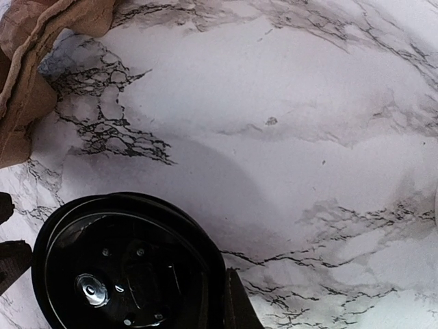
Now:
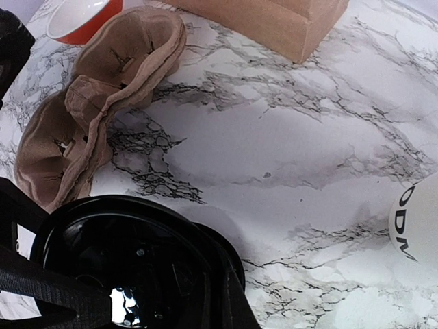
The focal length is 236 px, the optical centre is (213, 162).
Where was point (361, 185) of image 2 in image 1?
[404, 146]
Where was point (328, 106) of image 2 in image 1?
[356, 34]
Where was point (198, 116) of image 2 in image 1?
[169, 40]
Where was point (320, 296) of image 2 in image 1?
[343, 305]
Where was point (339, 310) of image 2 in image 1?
[364, 322]
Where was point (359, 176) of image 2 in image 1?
[402, 133]
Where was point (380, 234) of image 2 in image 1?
[425, 217]
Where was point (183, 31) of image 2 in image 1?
out of view
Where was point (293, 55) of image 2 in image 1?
out of view
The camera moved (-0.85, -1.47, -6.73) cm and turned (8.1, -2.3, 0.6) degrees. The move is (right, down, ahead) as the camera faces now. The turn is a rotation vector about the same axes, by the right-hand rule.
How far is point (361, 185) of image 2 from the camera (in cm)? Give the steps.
Match in image 1: (404, 146)
Lens distortion: too large to triangulate
Depth by eye ~ 16.6 cm
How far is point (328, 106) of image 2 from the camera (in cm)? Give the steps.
Match in image 1: (356, 34)
Lens distortion: too large to triangulate
Depth by eye ~ 18.7 cm
